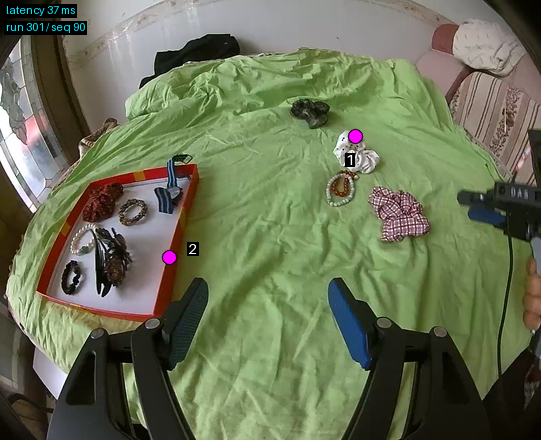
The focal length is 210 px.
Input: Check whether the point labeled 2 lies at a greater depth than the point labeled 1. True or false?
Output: False
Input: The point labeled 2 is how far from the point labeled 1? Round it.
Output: 36 centimetres
